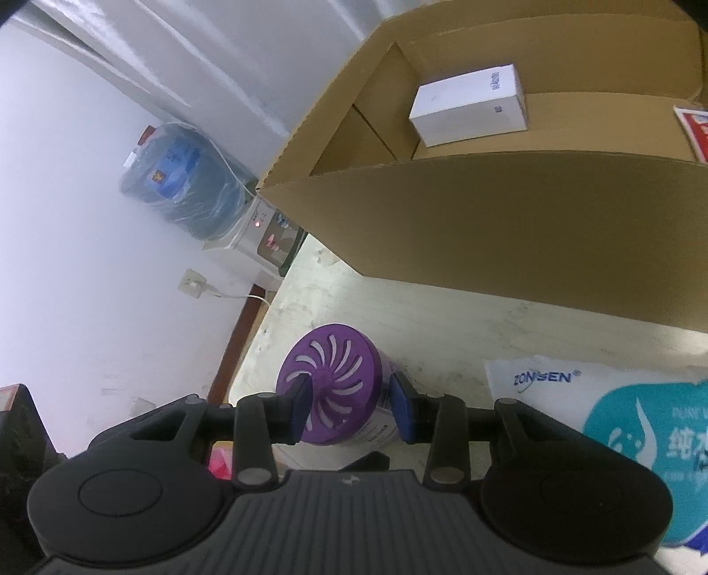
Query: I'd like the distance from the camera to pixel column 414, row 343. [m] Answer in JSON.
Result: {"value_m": 0.206}
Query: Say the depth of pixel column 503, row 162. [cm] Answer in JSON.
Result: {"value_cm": 8.7}
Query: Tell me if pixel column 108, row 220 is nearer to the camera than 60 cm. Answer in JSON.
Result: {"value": false}
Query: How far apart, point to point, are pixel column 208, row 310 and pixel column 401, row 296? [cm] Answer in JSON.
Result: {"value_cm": 109.6}
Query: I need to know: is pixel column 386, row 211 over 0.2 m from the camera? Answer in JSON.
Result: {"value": false}
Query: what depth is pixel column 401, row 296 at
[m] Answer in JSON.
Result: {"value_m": 0.227}
